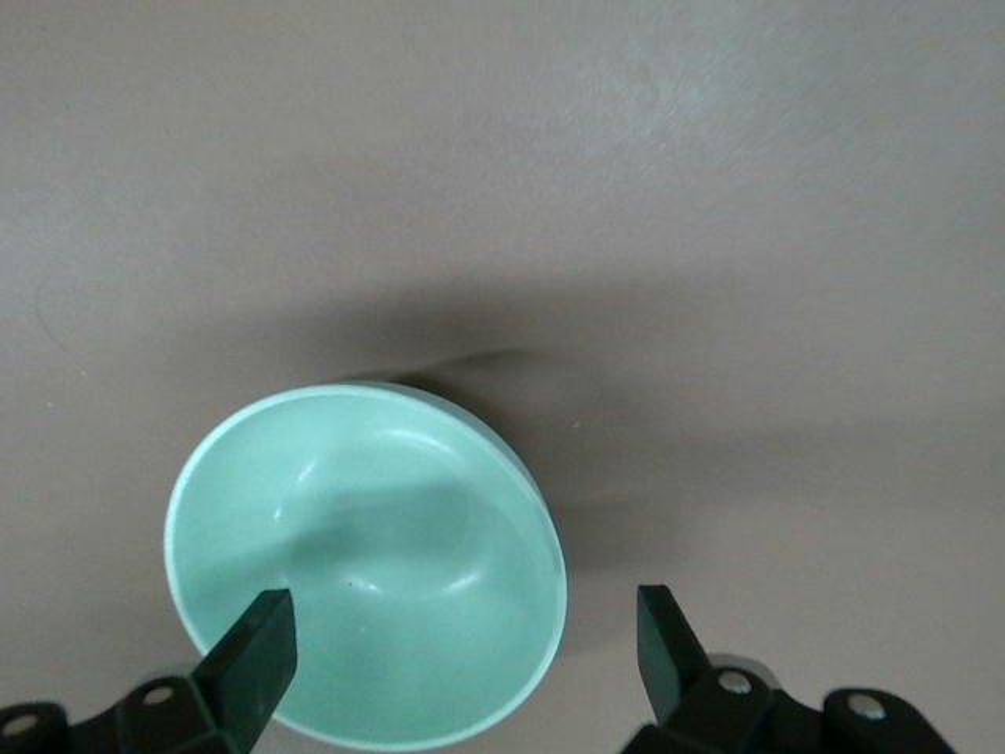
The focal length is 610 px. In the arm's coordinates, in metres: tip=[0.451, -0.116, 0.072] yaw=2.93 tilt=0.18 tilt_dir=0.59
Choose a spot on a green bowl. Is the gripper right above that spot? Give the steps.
Green bowl: pixel (371, 498)
Where the gripper would land: (497, 497)
Offset right in the picture ~ -0.051 m
Offset up in the picture ~ -0.005 m
Picture right, in the arm's axes = (cos(yaw), sin(yaw)) = (cos(2.93), sin(2.93)) = (-0.978, 0.210)
Picture up, in the arm's axes = (-sin(yaw), cos(yaw)) = (-0.210, -0.978)
Move = offset right * picture right + offset up * picture up = -0.051 * (-0.978, 0.210) + (-0.005) * (-0.210, -0.978) = (0.051, -0.006) m
Goal = tip + move = (0.451, -0.116) + (0.051, -0.006) = (0.502, -0.122) m
Length of the move = sqrt(0.051**2 + (-0.006)**2) = 0.051 m
Lined up (within 0.02 m)? 0.051 >= 0.02, so no
